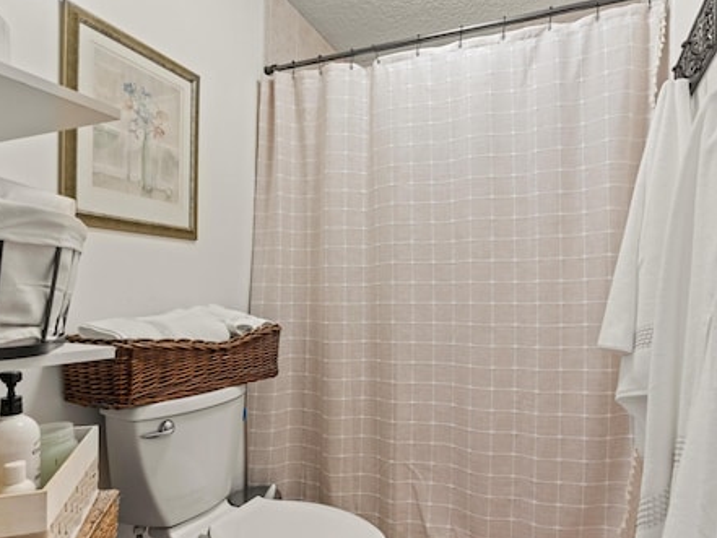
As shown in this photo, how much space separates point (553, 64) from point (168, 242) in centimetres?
137

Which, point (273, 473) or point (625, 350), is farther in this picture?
point (273, 473)

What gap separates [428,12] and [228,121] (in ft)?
3.36

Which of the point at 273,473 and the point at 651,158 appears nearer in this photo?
the point at 651,158

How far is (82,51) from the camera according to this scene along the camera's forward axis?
138 cm

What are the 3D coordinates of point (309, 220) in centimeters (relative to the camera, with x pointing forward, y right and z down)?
(201, -19, -19)

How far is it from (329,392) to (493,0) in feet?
5.78

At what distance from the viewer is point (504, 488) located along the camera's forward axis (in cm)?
163

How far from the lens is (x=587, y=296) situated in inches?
60.9

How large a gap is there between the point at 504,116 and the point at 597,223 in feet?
1.56

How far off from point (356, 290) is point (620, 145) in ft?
3.25

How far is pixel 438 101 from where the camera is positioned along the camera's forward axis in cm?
180

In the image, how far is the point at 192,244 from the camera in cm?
176

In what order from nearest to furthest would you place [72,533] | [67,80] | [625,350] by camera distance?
1. [72,533]
2. [625,350]
3. [67,80]

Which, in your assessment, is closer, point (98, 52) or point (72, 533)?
point (72, 533)

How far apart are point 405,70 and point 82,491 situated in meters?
1.61

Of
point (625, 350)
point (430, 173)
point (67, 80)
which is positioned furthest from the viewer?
point (430, 173)

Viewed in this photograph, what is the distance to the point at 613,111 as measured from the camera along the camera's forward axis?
5.01ft

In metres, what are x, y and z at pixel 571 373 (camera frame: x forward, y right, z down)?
(1.56, 0.68, 0.33)

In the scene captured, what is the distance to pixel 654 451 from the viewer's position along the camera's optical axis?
0.82m

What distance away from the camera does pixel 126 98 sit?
1.52 m

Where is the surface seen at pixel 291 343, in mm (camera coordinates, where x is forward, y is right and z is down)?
(1961, -256, 293)

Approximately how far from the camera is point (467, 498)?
5.54ft
